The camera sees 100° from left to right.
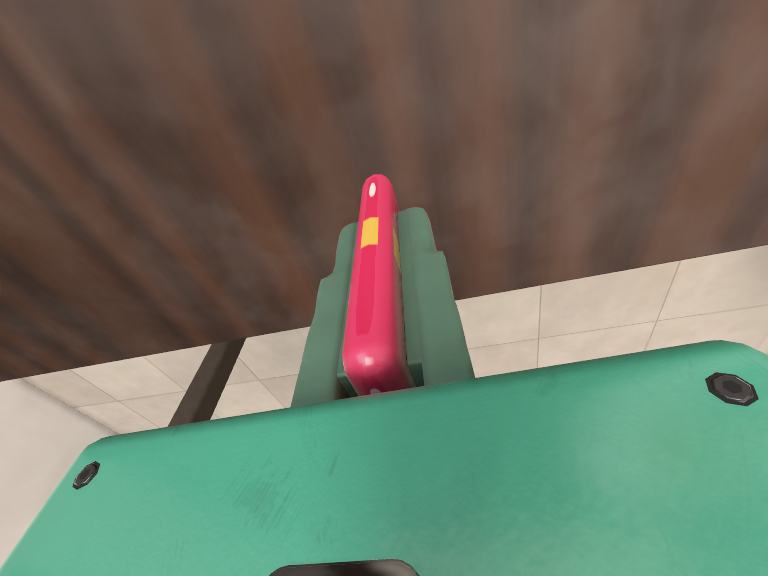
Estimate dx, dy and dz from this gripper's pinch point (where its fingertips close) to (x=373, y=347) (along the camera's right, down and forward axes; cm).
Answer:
(-0.4, 4.2, -8.1)

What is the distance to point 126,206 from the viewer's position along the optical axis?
0.189 m

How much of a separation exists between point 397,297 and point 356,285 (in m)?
0.010

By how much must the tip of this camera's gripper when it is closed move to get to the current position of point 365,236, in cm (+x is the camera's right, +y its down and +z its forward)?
(-0.7, 1.6, -5.0)

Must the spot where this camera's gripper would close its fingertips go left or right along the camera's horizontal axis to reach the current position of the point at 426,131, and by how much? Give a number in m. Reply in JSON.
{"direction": "right", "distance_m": 0.019}

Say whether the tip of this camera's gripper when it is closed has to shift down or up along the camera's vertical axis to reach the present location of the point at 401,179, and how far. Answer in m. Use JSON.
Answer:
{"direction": "up", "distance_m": 0.028}

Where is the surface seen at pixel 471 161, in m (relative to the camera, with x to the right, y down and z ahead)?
(0.045, -0.065, 0.167)

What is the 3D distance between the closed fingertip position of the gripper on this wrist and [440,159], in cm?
5.0

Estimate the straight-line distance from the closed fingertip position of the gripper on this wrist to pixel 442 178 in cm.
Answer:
5.0

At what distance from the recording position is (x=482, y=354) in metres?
1.476

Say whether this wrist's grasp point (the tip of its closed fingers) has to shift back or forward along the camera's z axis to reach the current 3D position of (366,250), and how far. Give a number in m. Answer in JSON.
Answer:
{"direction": "back", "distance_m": 0.056}

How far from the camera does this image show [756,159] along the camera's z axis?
0.163m

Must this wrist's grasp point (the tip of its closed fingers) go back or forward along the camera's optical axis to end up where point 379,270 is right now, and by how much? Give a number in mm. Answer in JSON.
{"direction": "back", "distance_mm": 63}

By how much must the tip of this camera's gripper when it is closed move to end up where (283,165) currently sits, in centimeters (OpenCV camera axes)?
(-5.5, -3.4, 2.7)

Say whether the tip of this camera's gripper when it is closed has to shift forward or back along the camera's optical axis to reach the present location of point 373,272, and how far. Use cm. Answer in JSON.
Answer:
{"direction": "back", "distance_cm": 6.4}

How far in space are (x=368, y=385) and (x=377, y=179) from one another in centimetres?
8.5

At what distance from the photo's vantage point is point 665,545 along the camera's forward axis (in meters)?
0.030

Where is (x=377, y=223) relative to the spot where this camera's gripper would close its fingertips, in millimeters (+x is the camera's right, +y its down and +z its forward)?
(-4, 11, -46)

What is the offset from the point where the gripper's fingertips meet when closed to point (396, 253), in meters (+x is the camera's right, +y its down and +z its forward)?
(0.002, 0.020, -0.048)

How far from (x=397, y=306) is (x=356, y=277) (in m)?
0.013
